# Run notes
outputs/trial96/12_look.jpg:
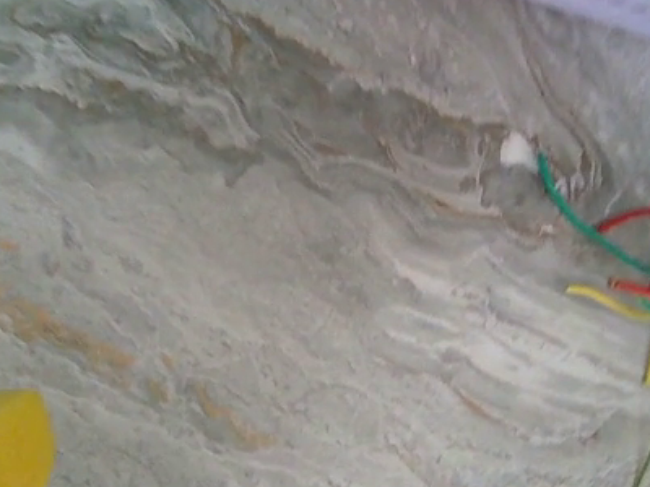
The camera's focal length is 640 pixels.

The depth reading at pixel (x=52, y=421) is 20 centimeters.
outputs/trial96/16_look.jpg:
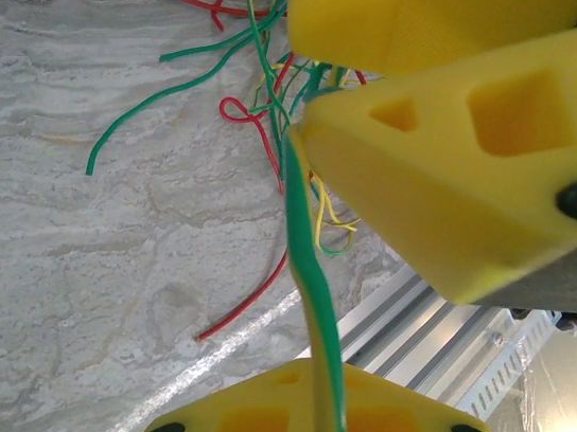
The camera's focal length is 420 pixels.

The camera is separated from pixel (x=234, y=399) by 7 centimeters.
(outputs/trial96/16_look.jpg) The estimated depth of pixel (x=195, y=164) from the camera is 25 centimeters.
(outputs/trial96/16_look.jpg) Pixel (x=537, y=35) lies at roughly 8 centimeters from the camera.
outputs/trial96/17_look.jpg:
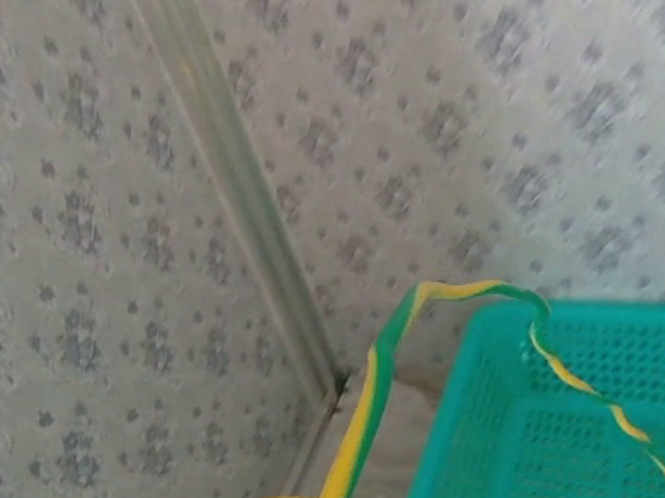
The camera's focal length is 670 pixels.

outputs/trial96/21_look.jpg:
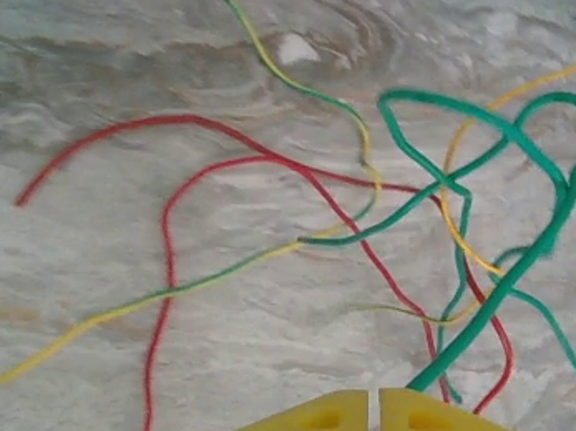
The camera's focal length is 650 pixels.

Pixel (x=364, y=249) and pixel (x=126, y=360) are 13 centimeters apart.
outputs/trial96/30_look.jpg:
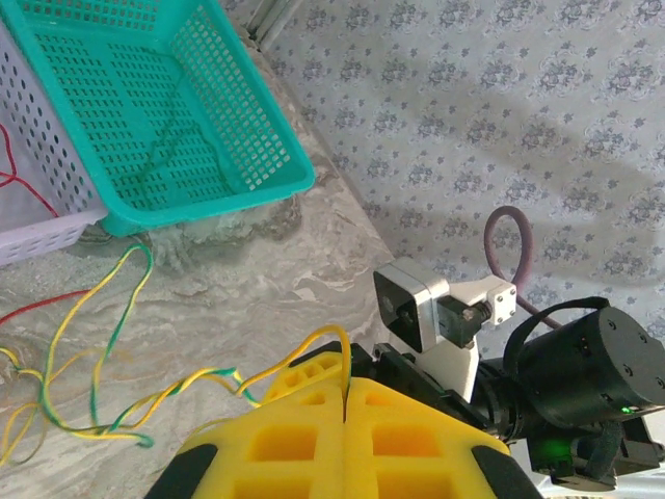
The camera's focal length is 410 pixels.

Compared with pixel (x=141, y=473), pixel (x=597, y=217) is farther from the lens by 26 centimeters.
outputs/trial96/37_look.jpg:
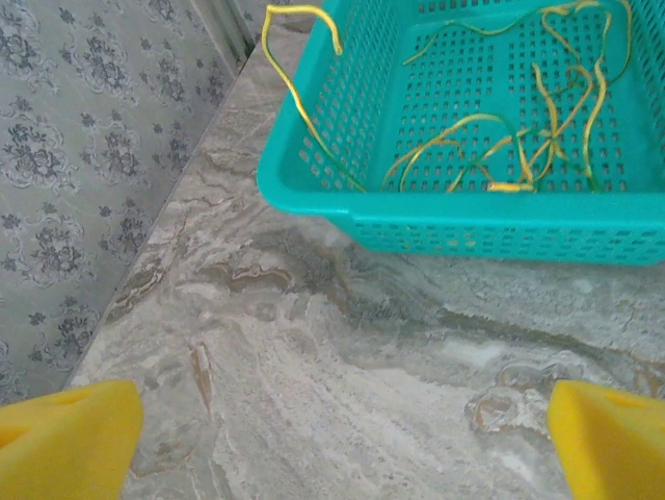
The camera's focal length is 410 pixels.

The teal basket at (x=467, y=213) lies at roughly 18 centimeters from the camera.
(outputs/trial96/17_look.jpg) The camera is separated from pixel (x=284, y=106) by 60 centimeters.
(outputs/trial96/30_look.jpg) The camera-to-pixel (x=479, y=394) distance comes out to 25 centimeters.
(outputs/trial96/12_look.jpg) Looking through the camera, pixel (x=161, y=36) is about 23 centimeters away.
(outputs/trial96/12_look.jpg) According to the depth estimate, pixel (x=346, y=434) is 23 centimeters from the camera.
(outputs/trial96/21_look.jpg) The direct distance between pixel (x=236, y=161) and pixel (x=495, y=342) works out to 17 centimeters.
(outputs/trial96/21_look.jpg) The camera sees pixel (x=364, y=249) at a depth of 35 centimeters.
